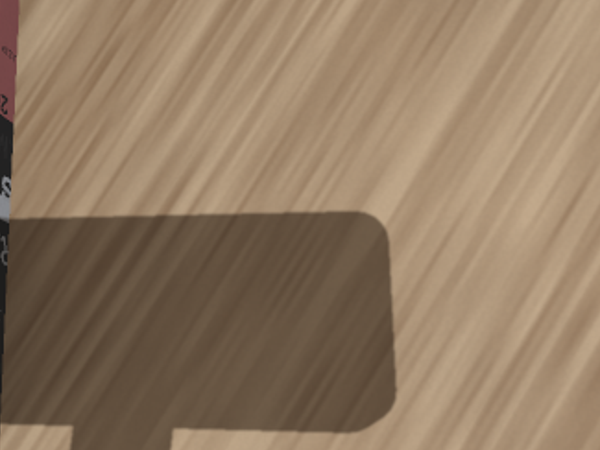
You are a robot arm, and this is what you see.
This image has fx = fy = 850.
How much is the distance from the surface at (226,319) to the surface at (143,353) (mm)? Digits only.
16
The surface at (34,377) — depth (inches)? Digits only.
6.0
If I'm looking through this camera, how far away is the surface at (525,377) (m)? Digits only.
0.135
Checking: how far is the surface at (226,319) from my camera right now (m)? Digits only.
0.147
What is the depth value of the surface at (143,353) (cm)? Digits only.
14.9
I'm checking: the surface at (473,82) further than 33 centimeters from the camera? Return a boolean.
False
